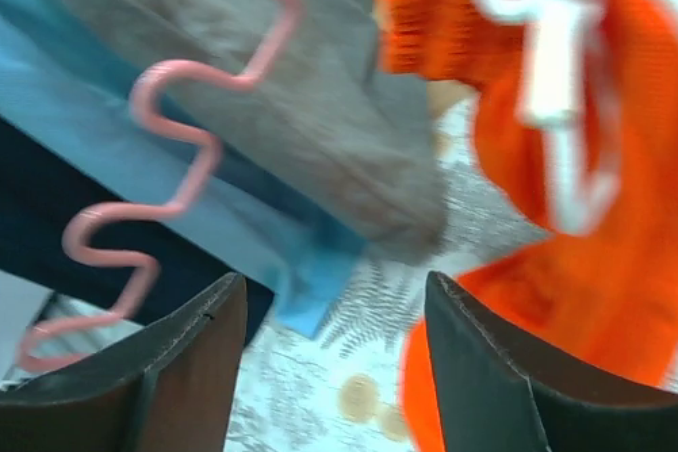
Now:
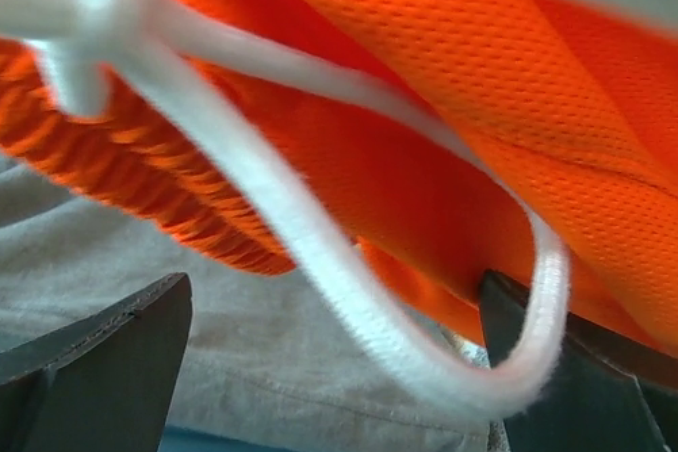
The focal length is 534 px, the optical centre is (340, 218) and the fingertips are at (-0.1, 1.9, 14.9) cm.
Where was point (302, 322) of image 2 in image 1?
[319, 75]
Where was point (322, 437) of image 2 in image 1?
[312, 181]
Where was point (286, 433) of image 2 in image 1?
[286, 166]
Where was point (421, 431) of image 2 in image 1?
[387, 207]
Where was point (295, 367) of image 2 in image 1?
[308, 114]
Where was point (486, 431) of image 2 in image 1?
[433, 229]
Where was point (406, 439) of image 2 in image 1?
[373, 208]
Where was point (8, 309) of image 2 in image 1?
out of view
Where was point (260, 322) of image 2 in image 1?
[290, 61]
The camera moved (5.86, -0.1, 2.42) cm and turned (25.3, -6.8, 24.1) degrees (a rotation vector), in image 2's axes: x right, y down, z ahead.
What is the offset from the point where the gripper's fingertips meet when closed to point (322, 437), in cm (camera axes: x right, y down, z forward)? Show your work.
In image 1: (312, 181)
Lens distortion: small
Without the rotation = (312, 181) rotated by (-25.3, 6.8, -24.1) degrees = (413, 422)
Parallax in x = 413 - 322 = 91 px
Pixels from centre = 413 - 340 = 73 px
Depth = (focal length × move right - pixels from centre × move ahead) / parallax = (534 × 5.86 - 73 × 2.42) / 91 = (3129.24 - 176.66) / 91 = 2952.58 / 91 = 32.4 cm
Right of the camera = (x - centre x) × depth / focal length = (322 - 340) × 32.4 / 534 = -1.1 cm
Down from the camera = (y - centre y) × depth / focal length = (437 - 218) × 32.4 / 534 = 13.3 cm
Offset = (right, down, depth) - fingertips = (-1.1, 13.3, 32.4) - (-0.1, 1.9, 14.9) = (-1.0, 11.4, 17.5) cm
Between the fingers? no
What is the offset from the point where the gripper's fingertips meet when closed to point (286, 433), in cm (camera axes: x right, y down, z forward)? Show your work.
In image 1: (286, 166)
Lens distortion: small
Without the rotation = (286, 166) rotated by (-25.3, 6.8, -24.1) degrees = (382, 417)
Parallax in x = 382 - 286 = 96 px
Pixels from centre = 382 - 340 = 42 px
Depth = (focal length × move right - pixels from centre × move ahead) / parallax = (534 × 5.86 - 42 × 2.42) / 96 = (3129.24 - 101.64) / 96 = 3027.6 / 96 = 31.5 cm
Right of the camera = (x - centre x) × depth / focal length = (286 - 340) × 31.5 / 534 = -3.2 cm
Down from the camera = (y - centre y) × depth / focal length = (433 - 218) × 31.5 / 534 = 12.7 cm
Offset = (right, down, depth) - fingertips = (-3.2, 12.7, 31.5) - (-0.1, 1.9, 14.9) = (-3.1, 10.8, 16.6) cm
Between the fingers? no
